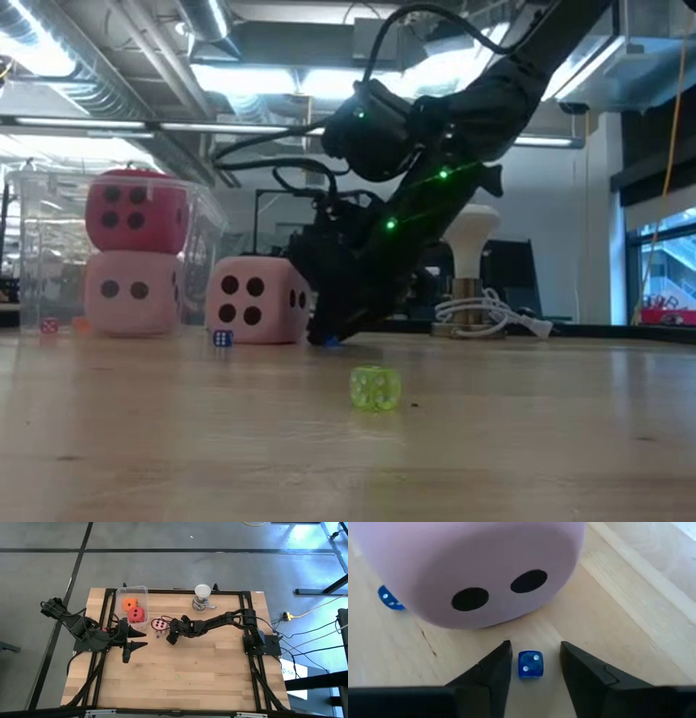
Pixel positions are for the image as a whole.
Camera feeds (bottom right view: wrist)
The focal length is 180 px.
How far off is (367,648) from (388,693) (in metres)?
0.10

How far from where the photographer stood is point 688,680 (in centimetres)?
9.9

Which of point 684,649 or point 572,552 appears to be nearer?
point 572,552

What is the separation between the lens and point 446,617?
0.248 ft

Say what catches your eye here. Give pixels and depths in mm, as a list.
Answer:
- pink die [468, 566]: 54 mm
- small blue die [530, 665]: 97 mm

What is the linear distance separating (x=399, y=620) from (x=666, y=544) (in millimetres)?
197

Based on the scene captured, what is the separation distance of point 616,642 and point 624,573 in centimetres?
5.2

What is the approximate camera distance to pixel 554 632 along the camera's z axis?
109 mm

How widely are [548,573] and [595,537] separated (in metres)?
0.09

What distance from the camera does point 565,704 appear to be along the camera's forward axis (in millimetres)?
95

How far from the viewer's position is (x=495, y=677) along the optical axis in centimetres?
6.6

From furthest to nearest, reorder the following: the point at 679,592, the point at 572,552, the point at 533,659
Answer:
the point at 679,592
the point at 533,659
the point at 572,552

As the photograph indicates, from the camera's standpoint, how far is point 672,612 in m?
0.11

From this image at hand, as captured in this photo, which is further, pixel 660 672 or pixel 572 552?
pixel 660 672

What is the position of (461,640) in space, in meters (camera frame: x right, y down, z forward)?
(-0.036, 0.013, 0.107)

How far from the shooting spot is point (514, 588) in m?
0.08

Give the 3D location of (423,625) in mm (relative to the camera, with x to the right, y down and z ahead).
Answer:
(-61, 4, 110)

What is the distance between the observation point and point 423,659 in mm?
103
